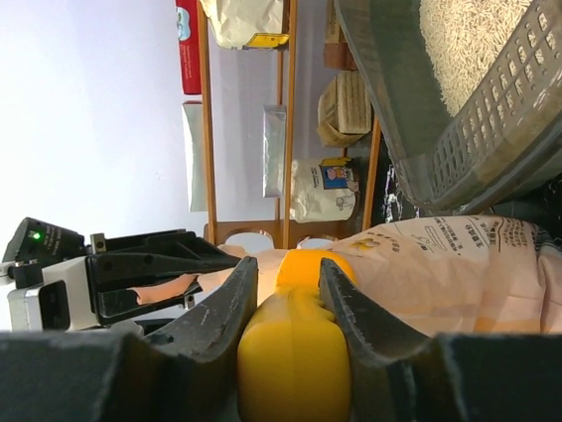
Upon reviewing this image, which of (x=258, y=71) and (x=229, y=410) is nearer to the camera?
(x=229, y=410)

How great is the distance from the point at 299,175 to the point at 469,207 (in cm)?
41.5

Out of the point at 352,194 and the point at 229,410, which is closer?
the point at 229,410

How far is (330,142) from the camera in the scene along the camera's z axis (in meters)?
0.72

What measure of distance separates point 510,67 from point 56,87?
800 mm

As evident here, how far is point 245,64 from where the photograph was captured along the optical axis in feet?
2.56

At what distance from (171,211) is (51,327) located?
602 millimetres

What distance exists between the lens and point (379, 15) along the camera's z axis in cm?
47.4

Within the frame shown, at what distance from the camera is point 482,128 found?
0.26 m

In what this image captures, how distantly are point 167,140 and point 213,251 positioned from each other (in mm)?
527

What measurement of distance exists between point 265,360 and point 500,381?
4.9 cm

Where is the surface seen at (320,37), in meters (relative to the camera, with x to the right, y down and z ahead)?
(0.079, -0.348, 0.777)

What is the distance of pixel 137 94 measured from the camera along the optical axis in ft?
2.58

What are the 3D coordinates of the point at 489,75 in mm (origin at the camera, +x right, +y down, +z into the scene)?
(143, -93, 260)

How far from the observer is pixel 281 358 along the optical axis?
0.238 ft

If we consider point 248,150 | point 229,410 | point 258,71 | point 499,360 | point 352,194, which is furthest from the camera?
point 248,150

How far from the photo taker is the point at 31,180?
2.744 ft

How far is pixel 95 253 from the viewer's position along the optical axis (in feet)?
1.11

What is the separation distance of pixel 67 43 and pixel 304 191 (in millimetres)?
523

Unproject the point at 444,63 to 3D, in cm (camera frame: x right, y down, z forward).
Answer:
(18.1, -16.4, 42.2)

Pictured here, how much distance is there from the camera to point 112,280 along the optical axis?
0.33 metres

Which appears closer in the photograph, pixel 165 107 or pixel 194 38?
pixel 194 38

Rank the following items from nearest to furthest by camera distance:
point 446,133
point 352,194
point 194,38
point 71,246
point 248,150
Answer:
point 446,133 < point 71,246 < point 194,38 < point 352,194 < point 248,150
